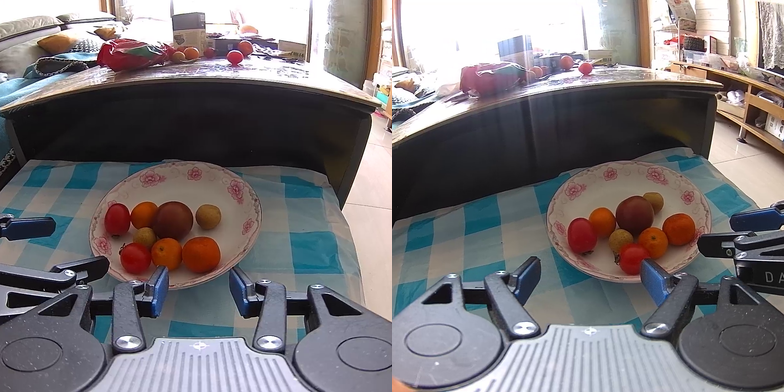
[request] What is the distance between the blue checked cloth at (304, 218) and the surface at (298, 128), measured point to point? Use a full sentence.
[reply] Measured in 3D, the distance from the blue checked cloth at (304, 218) to the surface at (298, 128) is 11.7 cm.
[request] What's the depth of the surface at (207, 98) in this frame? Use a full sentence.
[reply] The distance from the camera to the surface at (207, 98) is 27.9 cm.
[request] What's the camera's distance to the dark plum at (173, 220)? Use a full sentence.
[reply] From the viewpoint of this photo, the dark plum at (173, 220) is 22.2 cm away.
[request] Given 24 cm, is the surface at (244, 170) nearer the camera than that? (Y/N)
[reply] N
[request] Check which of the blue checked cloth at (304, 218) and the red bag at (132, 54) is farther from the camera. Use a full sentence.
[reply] Of the blue checked cloth at (304, 218) and the red bag at (132, 54), the more distant from the viewpoint is the red bag.
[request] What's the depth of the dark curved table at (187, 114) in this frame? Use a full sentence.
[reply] The camera is separated from the dark curved table at (187, 114) by 30.0 cm.
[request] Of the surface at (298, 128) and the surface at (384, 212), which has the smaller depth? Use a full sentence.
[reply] From the camera's viewpoint, the closer of the surface at (298, 128) and the surface at (384, 212) is the surface at (298, 128).
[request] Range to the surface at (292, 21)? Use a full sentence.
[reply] Measured from the camera, the surface at (292, 21) is 180.8 cm away.
